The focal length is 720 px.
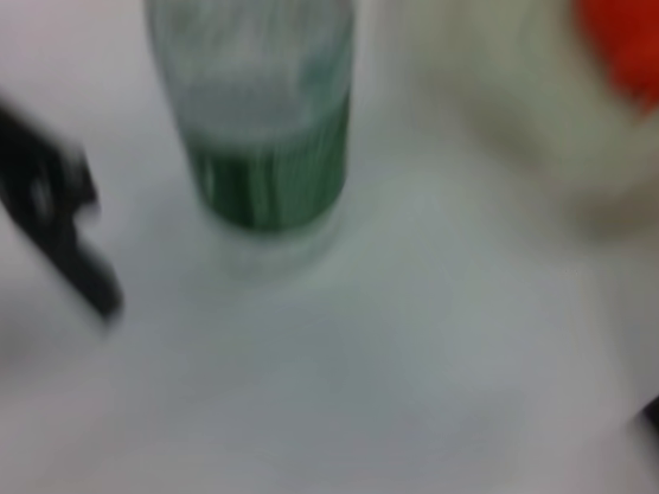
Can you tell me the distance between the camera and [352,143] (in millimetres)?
358

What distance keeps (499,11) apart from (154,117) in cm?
18.1

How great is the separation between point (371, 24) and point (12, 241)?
21.2 centimetres

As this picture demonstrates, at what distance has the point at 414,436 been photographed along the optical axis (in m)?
0.292

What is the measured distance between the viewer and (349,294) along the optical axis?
320 mm

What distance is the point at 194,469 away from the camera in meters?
0.284

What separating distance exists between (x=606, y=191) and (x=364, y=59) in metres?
0.140

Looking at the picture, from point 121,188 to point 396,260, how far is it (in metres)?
0.135

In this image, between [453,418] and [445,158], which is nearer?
[453,418]

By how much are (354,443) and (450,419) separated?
0.135 feet

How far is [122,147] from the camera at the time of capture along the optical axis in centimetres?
35.5

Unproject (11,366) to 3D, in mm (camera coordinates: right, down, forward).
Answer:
(-132, 50, 302)

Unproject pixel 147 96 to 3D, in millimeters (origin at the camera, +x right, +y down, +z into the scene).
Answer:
(-92, -76, 369)

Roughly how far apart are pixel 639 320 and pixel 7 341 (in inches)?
10.75

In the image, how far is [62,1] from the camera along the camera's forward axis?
0.395 meters

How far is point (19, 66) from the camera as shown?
375mm

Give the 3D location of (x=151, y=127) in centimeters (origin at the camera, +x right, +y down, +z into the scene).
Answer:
(-8.9, -5.9, 36.1)

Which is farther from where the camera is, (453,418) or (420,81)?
(420,81)

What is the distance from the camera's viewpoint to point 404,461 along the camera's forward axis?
28.7 cm

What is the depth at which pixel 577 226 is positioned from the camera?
0.337 meters
